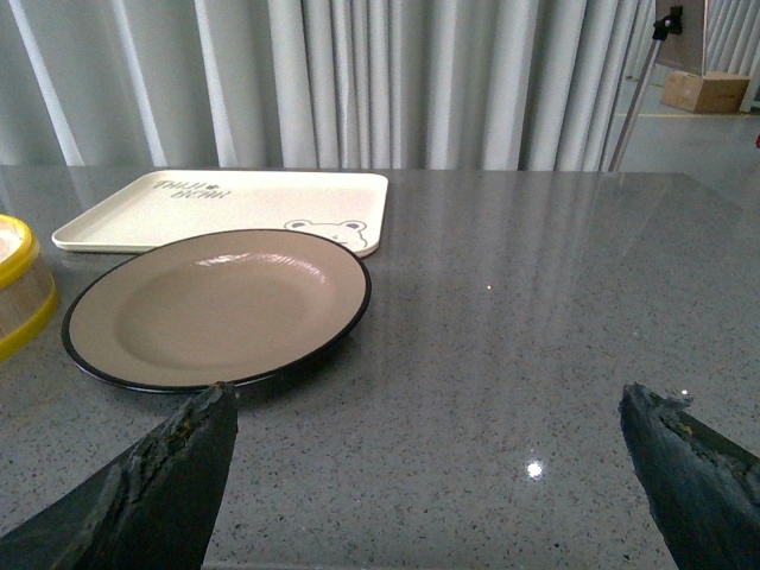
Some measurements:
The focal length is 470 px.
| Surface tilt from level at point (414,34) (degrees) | 88° |
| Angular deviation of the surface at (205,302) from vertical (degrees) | 86° |
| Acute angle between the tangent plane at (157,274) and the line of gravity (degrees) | 60° |
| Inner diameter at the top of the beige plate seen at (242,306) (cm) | 20.2 cm |
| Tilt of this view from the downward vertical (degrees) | 60° |
